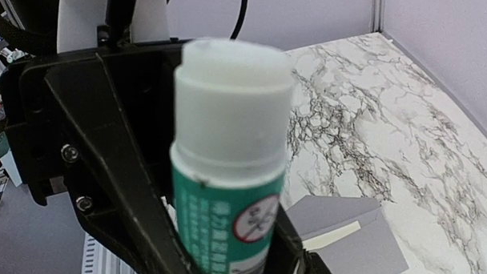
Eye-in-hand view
> If this shot were displayed unmirrored, unlike a selfie preview, is the envelope at (364,258) on the left or right of the green-and-white glue stick at (233,85)?
right
> A shout from the camera bounces off each object. Which of the envelope at (364,258) or the green-and-white glue stick at (233,85) sends its echo back quicker?
the green-and-white glue stick
> Suppose a person claims the green-and-white glue stick at (233,85) is farther from the lens than the envelope at (364,258). Is that person right or wrong?
wrong
> Would pushing the green-and-white glue stick at (233,85) away from the envelope at (364,258) send it rightward in this image?
no
